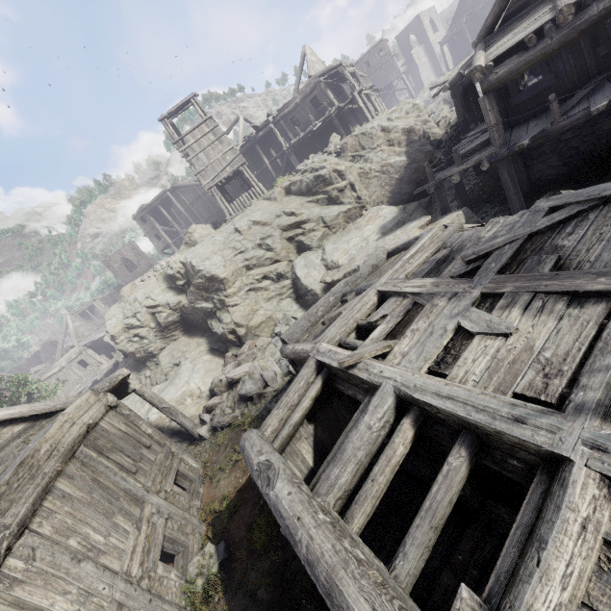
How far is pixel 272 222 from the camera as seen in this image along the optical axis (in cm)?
1710

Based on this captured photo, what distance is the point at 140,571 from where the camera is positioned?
6732 mm

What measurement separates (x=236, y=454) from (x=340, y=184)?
14.8 m

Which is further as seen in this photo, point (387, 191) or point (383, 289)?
point (387, 191)

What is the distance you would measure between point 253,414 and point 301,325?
5470 millimetres

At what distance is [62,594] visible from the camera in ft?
17.4

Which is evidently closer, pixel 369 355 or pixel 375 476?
pixel 375 476

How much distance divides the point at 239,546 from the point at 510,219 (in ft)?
32.9

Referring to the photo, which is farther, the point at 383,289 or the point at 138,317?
the point at 138,317

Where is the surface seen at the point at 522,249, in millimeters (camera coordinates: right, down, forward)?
(3702, -954, 5237)

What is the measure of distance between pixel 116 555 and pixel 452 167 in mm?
16333

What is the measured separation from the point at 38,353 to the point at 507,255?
65294mm

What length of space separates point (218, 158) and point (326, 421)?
72.8 ft

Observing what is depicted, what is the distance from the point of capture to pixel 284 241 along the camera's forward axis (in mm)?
17036

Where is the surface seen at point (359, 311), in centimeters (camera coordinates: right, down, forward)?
(119, 12, 679)

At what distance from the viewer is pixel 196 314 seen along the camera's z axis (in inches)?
694

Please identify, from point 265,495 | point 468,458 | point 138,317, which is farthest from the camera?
point 138,317

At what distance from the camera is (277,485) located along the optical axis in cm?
416

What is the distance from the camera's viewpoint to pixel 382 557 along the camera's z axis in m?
5.58

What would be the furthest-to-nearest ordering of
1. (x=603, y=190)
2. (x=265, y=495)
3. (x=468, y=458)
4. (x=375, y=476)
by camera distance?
(x=603, y=190)
(x=265, y=495)
(x=375, y=476)
(x=468, y=458)

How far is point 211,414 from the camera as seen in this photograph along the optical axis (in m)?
13.6

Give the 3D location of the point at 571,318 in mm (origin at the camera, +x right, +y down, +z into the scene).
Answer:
(3105, 155, 3595)

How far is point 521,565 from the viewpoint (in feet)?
7.52
